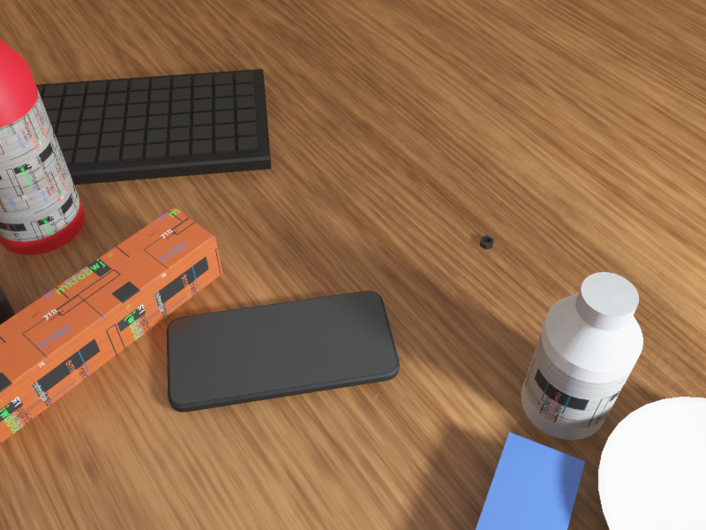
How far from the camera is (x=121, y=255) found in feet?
1.633

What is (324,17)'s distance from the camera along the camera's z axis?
77.6cm

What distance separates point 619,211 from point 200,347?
0.345m

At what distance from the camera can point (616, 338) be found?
392mm

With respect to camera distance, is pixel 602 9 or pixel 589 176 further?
pixel 602 9

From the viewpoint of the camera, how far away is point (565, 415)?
435 millimetres

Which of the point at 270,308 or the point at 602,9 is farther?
the point at 602,9

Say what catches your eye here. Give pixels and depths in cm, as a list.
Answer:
- bottle (583, 358): 39.7 cm

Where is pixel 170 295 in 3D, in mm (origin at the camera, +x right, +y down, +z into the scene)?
(-126, 21, 506)

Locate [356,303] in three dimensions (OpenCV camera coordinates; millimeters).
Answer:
(3, 27, 514)

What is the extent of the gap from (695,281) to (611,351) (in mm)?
189

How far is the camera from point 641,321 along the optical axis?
1.689ft

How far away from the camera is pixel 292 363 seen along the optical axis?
0.481 meters

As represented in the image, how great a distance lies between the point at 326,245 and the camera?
0.561 meters

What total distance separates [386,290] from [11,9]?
1.799 ft

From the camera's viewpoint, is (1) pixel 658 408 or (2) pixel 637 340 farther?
(1) pixel 658 408

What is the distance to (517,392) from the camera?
18.77 inches

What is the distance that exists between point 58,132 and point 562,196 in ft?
1.397
